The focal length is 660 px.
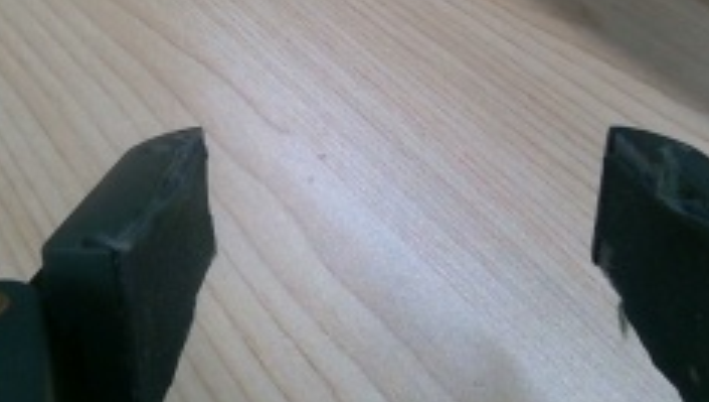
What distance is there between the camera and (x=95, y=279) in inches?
2.69

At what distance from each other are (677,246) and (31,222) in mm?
172

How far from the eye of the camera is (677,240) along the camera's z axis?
3.15 inches

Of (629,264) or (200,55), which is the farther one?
(200,55)

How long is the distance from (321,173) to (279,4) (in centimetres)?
6.6

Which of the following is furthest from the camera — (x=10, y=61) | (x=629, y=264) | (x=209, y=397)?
(x=10, y=61)

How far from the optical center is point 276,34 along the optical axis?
21.0 cm

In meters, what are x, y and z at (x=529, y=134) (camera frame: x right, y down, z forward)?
(0.050, -0.019, 0.187)

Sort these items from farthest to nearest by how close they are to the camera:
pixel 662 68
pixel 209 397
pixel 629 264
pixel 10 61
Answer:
pixel 10 61 → pixel 662 68 → pixel 209 397 → pixel 629 264

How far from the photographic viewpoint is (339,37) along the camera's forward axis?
207mm

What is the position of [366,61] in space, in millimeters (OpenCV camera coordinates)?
(4, -44, 203)

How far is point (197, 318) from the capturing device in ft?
0.572

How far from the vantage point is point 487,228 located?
17.6 cm

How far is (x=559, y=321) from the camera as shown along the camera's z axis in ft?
0.541

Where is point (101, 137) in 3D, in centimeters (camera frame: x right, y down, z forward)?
(-7.8, -2.0, 20.0)

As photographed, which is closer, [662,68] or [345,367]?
[345,367]

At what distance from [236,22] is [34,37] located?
71 millimetres

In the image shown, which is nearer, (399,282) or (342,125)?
(399,282)

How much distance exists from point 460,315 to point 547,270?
1.01 inches

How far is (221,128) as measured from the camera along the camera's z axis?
0.197 metres

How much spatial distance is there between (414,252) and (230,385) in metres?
0.057

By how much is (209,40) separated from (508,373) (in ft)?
0.445

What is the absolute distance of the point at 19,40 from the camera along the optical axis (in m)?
0.219
